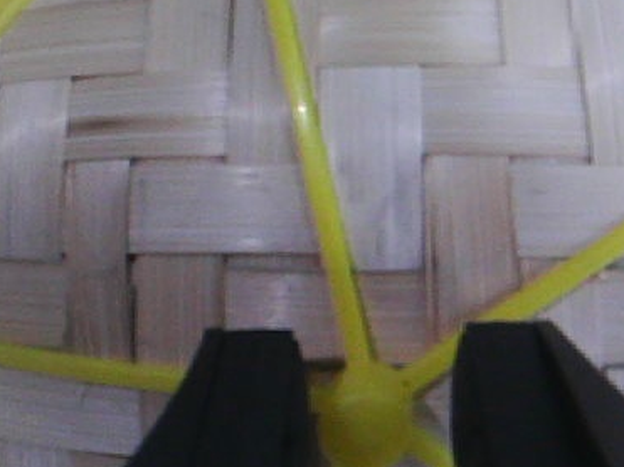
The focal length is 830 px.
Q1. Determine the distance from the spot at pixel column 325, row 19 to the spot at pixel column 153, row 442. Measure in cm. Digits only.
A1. 8.1

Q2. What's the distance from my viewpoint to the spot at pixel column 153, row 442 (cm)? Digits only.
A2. 9.1

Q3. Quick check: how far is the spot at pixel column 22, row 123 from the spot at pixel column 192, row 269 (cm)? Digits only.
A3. 4.4

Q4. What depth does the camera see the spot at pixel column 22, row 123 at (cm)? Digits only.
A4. 15.6

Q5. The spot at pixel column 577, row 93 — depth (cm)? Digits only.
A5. 13.7

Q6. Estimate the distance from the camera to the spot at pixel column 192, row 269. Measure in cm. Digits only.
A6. 14.4

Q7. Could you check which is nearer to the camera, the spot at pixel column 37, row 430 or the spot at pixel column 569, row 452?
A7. spot at pixel column 569, row 452

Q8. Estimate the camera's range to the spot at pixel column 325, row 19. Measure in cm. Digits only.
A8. 14.3

